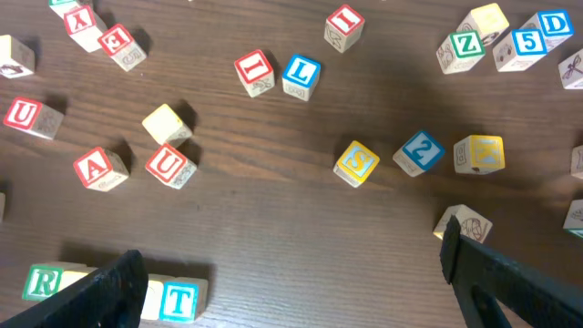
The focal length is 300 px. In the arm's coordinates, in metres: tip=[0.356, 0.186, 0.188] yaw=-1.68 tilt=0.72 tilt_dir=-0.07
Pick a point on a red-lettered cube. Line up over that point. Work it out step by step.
Red-lettered cube: at (100, 168)
Going straight down, the gripper lands at: (295, 259)
Offset right in the image ≈ -0.182 m
Offset up in the image ≈ 0.080 m
Image right, in the arm's axes = (cos(yaw), sin(yaw)) = (cos(-1.68), sin(-1.68)) = (-0.109, -0.994)
Image up, in the arm's axes = (-sin(yaw), cos(yaw)) = (0.994, -0.109)
Move = offset right · image right + offset up · image up = -0.182 · (-0.109, -0.994) + 0.080 · (0.994, -0.109) = (0.099, 0.172) m
New position = tip + move = (0.356, 0.186) + (0.099, 0.172) = (0.455, 0.358) m
Distance to move = √(0.099² + 0.172²) = 0.198 m
Lined up to begin with (within 0.02 m)? 0.198 ≥ 0.02, so no
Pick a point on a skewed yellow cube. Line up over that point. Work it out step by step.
Skewed yellow cube: at (357, 163)
Going straight down, the gripper lands at: (295, 259)
Offset right in the image ≈ 0.057 m
Offset up in the image ≈ 0.084 m
Image right, in the arm's axes = (cos(yaw), sin(yaw)) = (cos(-1.68), sin(-1.68)) = (-0.109, -0.994)
Image up, in the arm's axes = (-sin(yaw), cos(yaw)) = (0.994, -0.109)
Move = offset right · image right + offset up · image up = 0.057 · (-0.109, -0.994) + 0.084 · (0.994, -0.109) = (0.077, -0.066) m
New position = tip + move = (0.356, 0.186) + (0.077, -0.066) = (0.433, 0.120) m
Distance to move = √(0.077² + (-0.066)²) = 0.101 m
Lined up to begin with (within 0.02 m)? 0.101 ≥ 0.02, so no
